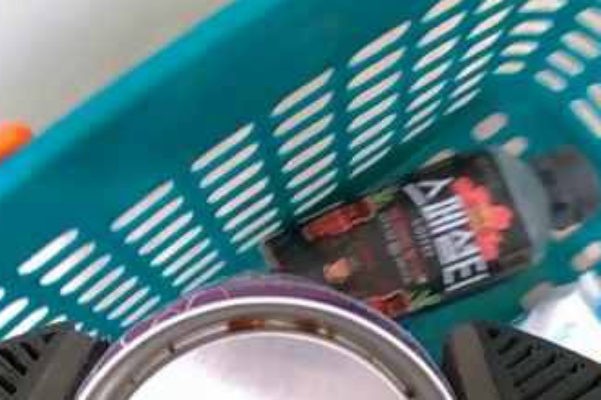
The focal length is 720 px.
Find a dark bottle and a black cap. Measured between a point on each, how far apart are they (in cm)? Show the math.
Dark bottle: at (439, 234), depth ≈ 32.2 cm
Black cap: at (569, 176), depth ≈ 34.1 cm
Gap in the image plane ≈ 7.2 cm
Depth gap = 34.1 − 32.2 = 1.9 cm
Straight-line distance = √(gap in the image plane² + depth gap²) = √(7.2² + 1.9²) = 7.4 cm
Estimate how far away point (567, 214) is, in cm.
34.5
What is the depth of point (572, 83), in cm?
36.3
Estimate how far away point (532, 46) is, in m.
0.351
